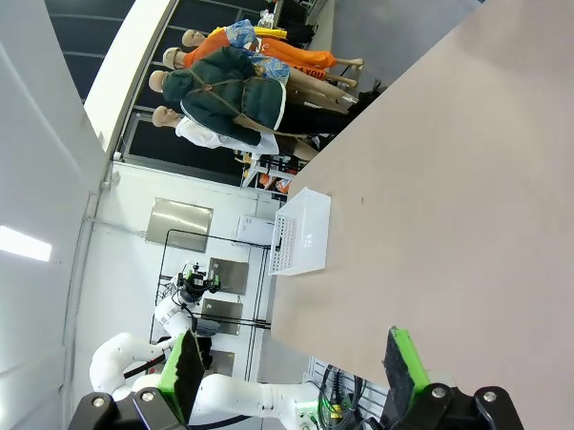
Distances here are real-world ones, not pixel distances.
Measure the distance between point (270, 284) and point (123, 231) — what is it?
6.632 ft

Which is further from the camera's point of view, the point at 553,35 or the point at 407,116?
the point at 407,116

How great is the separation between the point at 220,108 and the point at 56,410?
3756 mm

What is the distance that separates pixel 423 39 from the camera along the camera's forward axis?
2029 mm

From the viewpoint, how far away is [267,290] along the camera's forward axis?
14.456 ft

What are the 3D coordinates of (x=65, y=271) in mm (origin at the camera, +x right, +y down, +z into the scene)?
(-2485, 604, 3299)

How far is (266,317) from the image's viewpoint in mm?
4294

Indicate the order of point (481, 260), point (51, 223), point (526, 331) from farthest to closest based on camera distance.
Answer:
point (51, 223)
point (481, 260)
point (526, 331)

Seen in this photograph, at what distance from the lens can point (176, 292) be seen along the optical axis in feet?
3.839

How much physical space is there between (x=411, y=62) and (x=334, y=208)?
183.1 cm

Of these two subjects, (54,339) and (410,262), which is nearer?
(410,262)

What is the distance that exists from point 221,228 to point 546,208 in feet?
14.116

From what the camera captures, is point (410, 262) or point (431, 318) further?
point (410, 262)

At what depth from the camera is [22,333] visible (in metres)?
2.263

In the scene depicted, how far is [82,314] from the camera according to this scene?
365.4 cm

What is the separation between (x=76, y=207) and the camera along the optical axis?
3417 millimetres

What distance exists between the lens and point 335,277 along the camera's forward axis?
30.51 inches

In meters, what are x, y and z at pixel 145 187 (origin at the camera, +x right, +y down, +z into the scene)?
(-1.857, -0.374, 4.292)

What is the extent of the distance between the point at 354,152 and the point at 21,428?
349.0 centimetres

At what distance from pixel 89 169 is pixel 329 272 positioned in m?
3.653

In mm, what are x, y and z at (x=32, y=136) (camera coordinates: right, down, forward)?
(-1925, -615, 2089)

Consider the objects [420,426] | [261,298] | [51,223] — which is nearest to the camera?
[420,426]

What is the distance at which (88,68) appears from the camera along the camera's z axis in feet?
11.884
